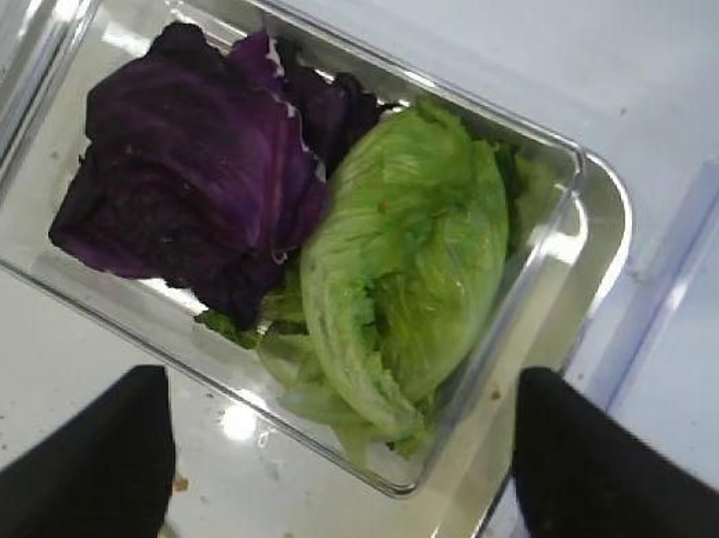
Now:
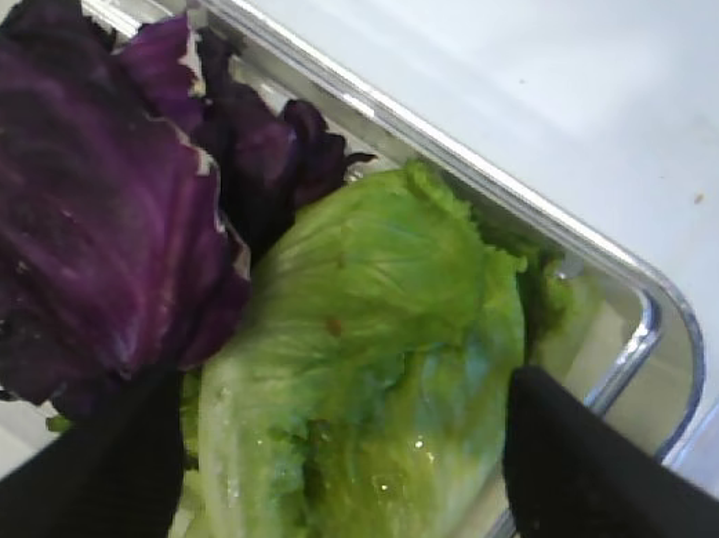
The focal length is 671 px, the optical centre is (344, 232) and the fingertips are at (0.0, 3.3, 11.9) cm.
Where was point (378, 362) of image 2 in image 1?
[413, 226]
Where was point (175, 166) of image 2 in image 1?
[273, 114]
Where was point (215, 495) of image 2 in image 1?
[318, 331]
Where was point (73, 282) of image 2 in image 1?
[218, 193]
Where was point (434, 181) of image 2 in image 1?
[435, 105]
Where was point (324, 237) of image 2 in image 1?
[370, 153]
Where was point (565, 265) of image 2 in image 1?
[526, 149]
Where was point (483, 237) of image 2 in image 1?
[471, 136]
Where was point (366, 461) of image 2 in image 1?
[414, 298]
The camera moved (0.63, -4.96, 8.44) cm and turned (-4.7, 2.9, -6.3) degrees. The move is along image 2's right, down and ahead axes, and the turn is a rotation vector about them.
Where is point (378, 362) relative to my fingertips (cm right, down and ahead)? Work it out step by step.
In image 1: (413, 226)
Lens distortion: small
Corrected for the turn = (413, 226) rotated by (4.7, -2.9, 6.3) degrees = (382, 177)
Shift in y = 177 − 362 = -185 px
Pixels from centre = 177 − 232 = -55 px
Depth = (focal length × move down − pixels from centre × move ahead) ÷ shift = (671 × (-4.96) − (-55) × 8.44) ÷ (-185) = (-3328.16 − (-464.2)) ÷ (-185) = -2863.96 ÷ (-185) = 15.5 cm
Right of the camera = (x − centre x) × depth ÷ focal length = (378 − 344) × 15.5 ÷ 671 = 0.8 cm
Down from the camera = (y − centre y) × depth ÷ focal length = (362 − 232) × 15.5 ÷ 671 = 3.0 cm
From the fingertips = (right, down, depth) − fingertips = (0.8, 3.0, 15.5) − (0.0, 3.3, 11.9) = (0.8, -0.3, 3.6) cm
Between the fingers? no
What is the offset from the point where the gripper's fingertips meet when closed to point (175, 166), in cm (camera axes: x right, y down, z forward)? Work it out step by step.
In image 1: (273, 114)
Lens distortion: small
Corrected for the turn = (273, 114) rotated by (4.7, -2.9, 6.3) degrees = (254, 46)
Shift in y = 46 − 166 = -120 px
Pixels from centre = 46 − 232 = -186 px
Depth = (focal length × move down − pixels from centre × move ahead) ÷ shift = (671 × (-4.96) − (-186) × 8.44) ÷ (-120) = (-3328.16 − (-1569.84)) ÷ (-120) = -1758.32 ÷ (-120) = 14.7 cm
Right of the camera = (x − centre x) × depth ÷ focal length = (175 − 344) × 14.7 ÷ 671 = -3.7 cm
Down from the camera = (y − centre y) × depth ÷ focal length = (166 − 232) × 14.7 ÷ 671 = -1.4 cm
From the fingertips = (right, down, depth) − fingertips = (-3.7, -1.4, 14.7) − (0.0, 3.3, 11.9) = (-3.7, -4.7, 2.8) cm
Between the fingers? no
